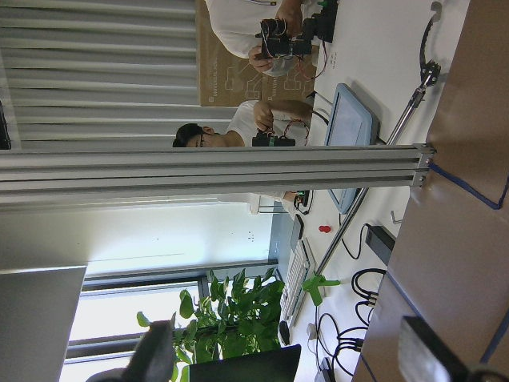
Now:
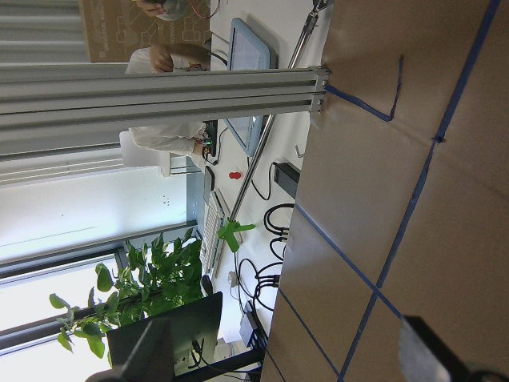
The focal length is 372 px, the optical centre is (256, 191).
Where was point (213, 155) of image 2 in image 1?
[304, 205]
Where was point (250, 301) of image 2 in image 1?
[327, 358]
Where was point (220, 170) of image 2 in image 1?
[310, 221]
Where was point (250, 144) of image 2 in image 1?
[343, 202]
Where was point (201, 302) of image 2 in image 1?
[280, 352]
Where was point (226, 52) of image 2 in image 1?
[328, 112]
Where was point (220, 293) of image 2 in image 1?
[299, 346]
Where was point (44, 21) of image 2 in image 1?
[166, 68]
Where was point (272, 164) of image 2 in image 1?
[365, 225]
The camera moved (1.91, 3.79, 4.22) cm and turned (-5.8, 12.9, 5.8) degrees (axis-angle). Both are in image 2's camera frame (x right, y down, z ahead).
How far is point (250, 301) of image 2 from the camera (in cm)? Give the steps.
In image 1: (327, 358)
Lens distortion: small
Without the rotation = (327, 358) rotated by (5.8, -12.9, -5.8) degrees = (255, 308)
Parallax in y = 308 - 301 = 7 px, too small to triangulate
Estimated depth ≈ 122.1 cm
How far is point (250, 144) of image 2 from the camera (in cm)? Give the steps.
In image 1: (343, 202)
Lens distortion: small
Without the rotation = (343, 202) rotated by (5.8, -12.9, -5.8) degrees = (257, 160)
Parallax in y = 160 - 144 = 16 px
Pixels from centre = 160 - 191 = -31 px
Depth = (focal length * move down - pixels from centre * move ahead) / parallax = (372 * 3.79 - (-31) * 4.22) / 16 = (1409.88 - (-130.82)) / 16 = 1540.7 / 16 = 96.3 cm
